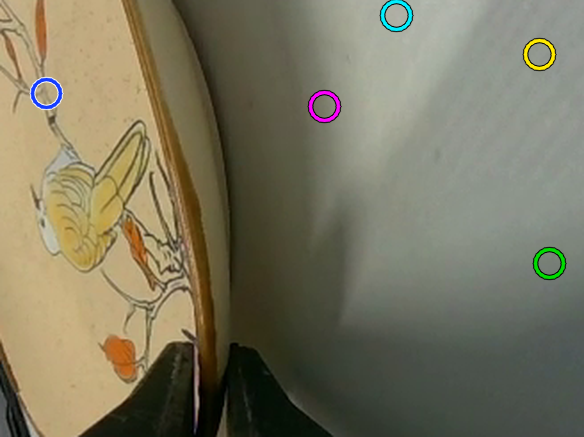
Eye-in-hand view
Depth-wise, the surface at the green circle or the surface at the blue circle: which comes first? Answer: The surface at the green circle
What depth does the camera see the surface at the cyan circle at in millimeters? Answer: Approximately 108 mm
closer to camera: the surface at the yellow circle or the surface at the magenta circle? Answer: The surface at the yellow circle
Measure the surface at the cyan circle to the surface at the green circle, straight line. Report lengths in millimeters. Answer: Approximately 43 mm
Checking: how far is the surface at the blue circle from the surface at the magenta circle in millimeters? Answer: Approximately 104 mm
